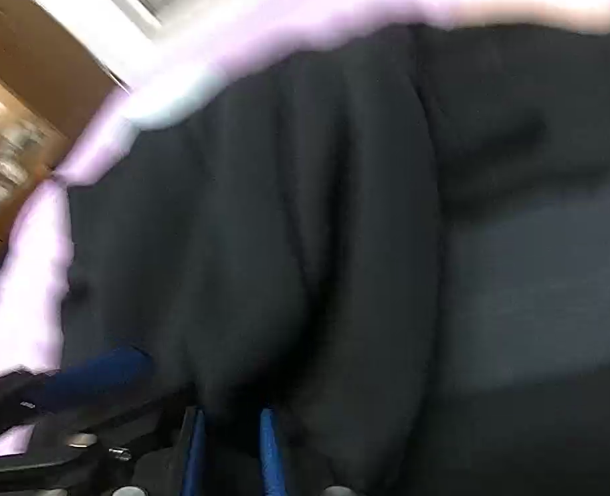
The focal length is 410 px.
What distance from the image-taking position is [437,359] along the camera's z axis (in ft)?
0.42

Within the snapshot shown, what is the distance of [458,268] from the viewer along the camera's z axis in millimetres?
143

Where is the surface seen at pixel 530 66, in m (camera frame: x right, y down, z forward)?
(0.126, -0.103, 0.183)

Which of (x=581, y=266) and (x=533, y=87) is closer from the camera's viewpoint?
(x=581, y=266)

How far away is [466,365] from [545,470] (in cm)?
4.3

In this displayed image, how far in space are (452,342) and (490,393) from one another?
0.02 metres

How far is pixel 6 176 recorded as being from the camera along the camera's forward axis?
3.842ft

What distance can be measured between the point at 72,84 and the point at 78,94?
0.149ft

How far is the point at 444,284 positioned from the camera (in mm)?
143

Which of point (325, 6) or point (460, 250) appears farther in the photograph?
point (325, 6)

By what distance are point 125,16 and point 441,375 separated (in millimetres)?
1536

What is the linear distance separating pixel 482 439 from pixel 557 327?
1.70 inches

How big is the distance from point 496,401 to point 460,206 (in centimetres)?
7.8

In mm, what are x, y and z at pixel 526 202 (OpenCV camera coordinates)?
(87, -21, 142)

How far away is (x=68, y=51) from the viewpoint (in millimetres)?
1171

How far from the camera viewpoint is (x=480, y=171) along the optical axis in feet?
0.52

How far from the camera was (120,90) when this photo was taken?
1357 mm

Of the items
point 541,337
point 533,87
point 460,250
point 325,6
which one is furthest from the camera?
point 325,6

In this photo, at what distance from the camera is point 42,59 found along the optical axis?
1067 millimetres

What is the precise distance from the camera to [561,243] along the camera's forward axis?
0.414 ft

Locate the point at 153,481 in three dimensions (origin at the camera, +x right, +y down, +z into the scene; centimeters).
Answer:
(-3.3, 5.3, 7.7)

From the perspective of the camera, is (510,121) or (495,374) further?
(510,121)

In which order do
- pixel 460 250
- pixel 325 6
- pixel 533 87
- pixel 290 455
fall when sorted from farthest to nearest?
pixel 325 6 > pixel 533 87 > pixel 460 250 > pixel 290 455
